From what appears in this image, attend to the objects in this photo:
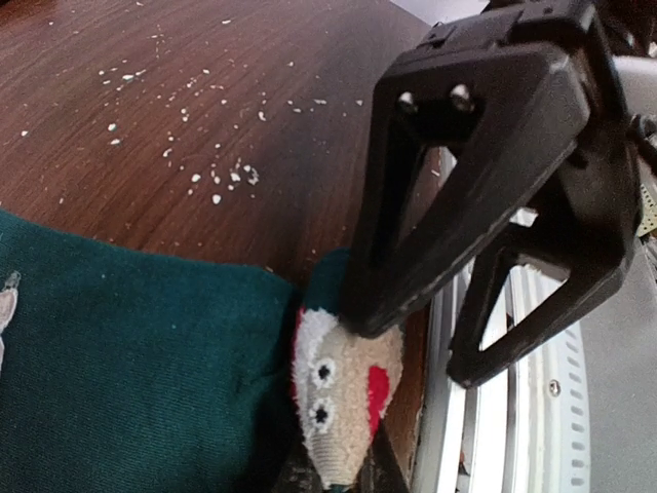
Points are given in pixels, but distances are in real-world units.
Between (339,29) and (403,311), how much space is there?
29.5 centimetres

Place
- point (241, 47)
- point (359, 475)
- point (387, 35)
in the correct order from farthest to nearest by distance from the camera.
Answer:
point (387, 35) > point (241, 47) > point (359, 475)

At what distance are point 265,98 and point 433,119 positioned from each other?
4.57 inches

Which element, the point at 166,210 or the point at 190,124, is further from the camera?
the point at 190,124

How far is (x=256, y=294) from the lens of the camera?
10.7cm

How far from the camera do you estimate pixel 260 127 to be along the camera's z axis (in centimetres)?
15.9

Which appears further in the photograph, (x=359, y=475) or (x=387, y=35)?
(x=387, y=35)

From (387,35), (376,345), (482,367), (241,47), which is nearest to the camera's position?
(376,345)

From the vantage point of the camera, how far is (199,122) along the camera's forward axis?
0.470 ft

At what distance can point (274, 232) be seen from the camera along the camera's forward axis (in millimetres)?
133

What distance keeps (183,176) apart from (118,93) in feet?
0.205

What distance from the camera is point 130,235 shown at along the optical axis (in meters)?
0.105

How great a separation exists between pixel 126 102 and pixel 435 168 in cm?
18.3

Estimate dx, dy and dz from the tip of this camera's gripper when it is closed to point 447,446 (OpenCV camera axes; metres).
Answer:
(0.043, 0.024, 0.026)

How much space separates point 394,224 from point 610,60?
0.073 m

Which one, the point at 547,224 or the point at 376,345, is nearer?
the point at 376,345

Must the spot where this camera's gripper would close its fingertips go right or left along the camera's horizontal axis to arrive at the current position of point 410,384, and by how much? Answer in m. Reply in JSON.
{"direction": "right", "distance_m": 0.027}

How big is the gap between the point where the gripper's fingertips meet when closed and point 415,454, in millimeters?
40

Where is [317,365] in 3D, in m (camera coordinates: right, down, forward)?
(-0.005, 0.026, 0.081)

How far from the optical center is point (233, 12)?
8.33 inches

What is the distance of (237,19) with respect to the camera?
0.209m

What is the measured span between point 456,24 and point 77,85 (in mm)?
167

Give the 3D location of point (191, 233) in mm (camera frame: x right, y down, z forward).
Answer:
(-53, -8, 116)

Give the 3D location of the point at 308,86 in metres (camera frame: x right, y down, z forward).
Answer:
(-0.019, -0.105, 0.196)

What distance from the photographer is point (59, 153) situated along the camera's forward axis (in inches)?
4.05

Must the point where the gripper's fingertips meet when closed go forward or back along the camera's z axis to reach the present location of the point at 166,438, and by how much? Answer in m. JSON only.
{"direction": "back", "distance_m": 0.020}

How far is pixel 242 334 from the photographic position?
0.098 metres
